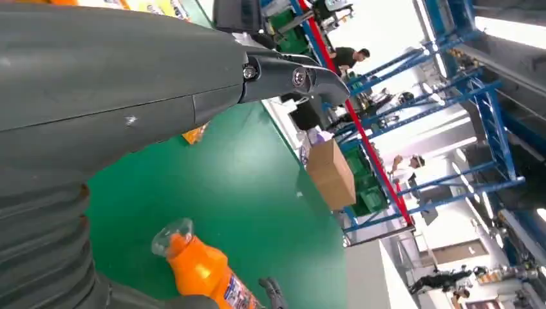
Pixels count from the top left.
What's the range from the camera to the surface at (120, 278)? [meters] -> About 0.332m.
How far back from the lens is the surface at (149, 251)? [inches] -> About 14.9in.
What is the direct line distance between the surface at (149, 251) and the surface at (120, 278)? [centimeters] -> About 5.1cm.
